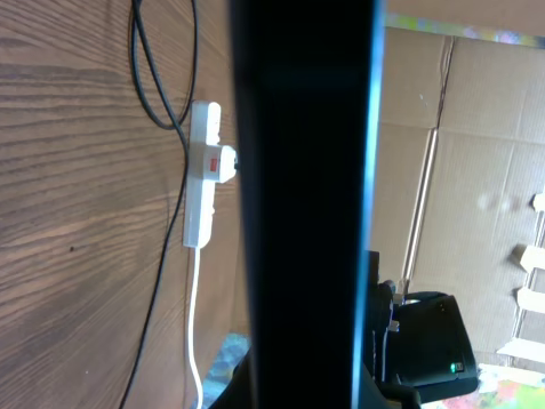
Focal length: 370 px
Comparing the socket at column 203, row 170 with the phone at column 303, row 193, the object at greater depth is the socket.
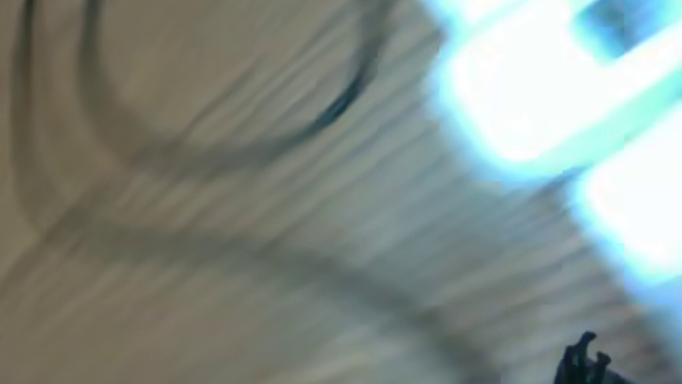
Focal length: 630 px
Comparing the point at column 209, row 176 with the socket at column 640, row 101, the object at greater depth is the point at column 209, row 176.
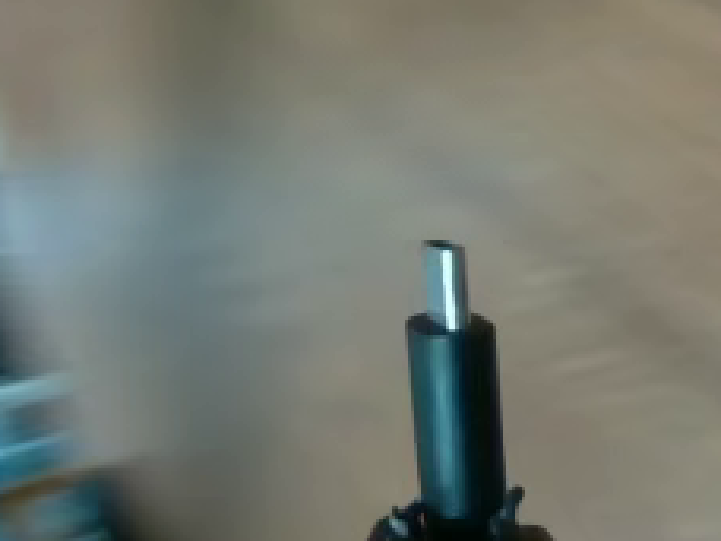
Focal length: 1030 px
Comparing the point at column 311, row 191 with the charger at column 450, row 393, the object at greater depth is the point at column 311, row 191.
